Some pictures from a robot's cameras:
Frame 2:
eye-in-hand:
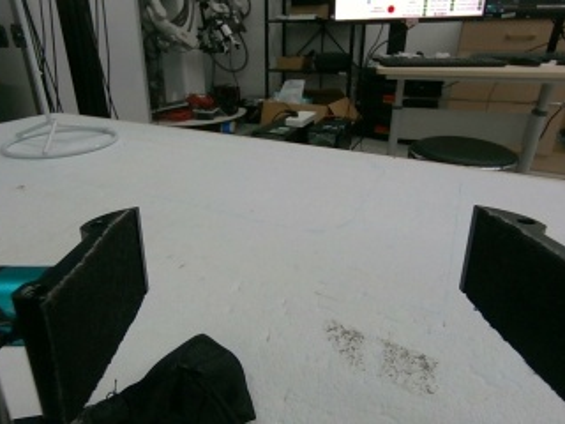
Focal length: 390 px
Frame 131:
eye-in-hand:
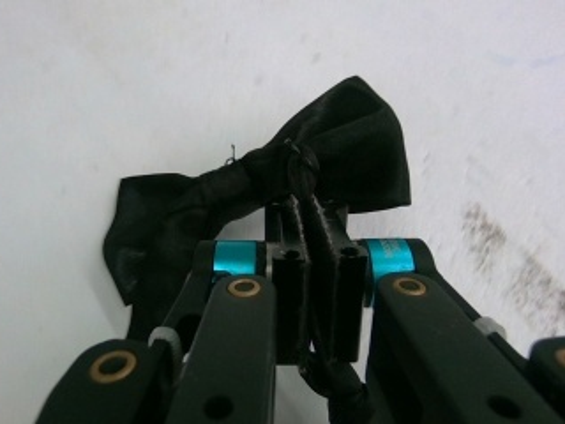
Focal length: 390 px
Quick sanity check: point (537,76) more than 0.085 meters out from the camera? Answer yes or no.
yes

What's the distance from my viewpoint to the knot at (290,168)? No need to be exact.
0.11 meters

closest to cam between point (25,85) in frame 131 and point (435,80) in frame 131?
point (25,85) in frame 131

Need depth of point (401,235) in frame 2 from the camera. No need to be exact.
0.28 meters

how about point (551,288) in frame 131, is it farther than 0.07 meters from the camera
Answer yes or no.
yes

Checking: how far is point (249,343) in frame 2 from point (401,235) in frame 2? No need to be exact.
0.14 meters

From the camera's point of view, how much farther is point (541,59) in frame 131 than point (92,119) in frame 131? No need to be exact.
0.05 meters

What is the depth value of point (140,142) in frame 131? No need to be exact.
0.15 meters

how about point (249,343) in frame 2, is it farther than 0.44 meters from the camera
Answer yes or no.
no

